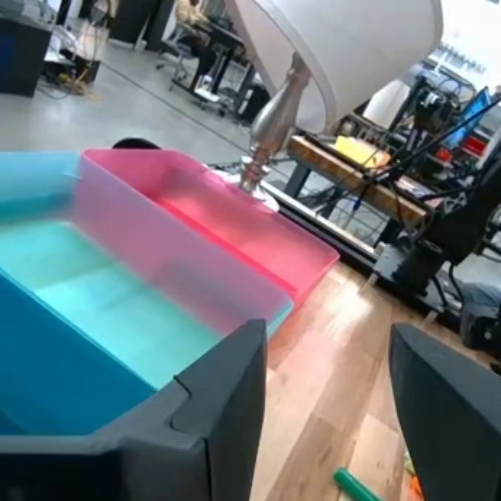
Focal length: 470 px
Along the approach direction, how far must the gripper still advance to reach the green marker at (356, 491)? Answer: 155 millimeters.
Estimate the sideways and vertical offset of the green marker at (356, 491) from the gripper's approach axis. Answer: Right: 33 millimeters, then down: 203 millimeters.
